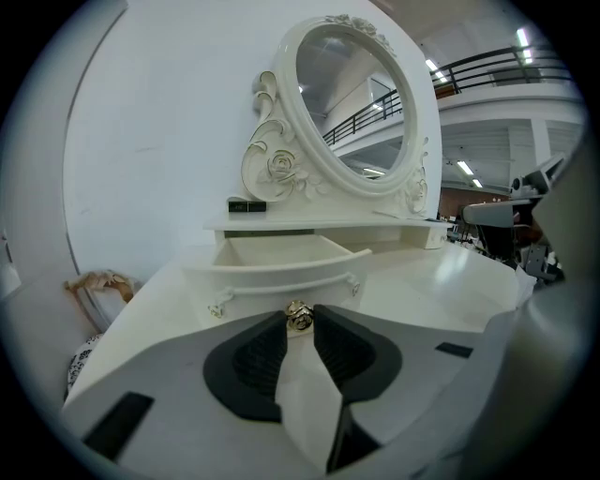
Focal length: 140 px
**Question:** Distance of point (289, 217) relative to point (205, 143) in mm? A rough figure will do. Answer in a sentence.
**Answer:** Taking depth into account, point (205, 143) and point (289, 217) are 243mm apart.

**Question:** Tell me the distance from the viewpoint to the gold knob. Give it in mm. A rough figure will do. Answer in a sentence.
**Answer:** The gold knob lies at roughly 98mm from the camera.

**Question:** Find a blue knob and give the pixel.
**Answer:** No blue knob in view, so I can't say.

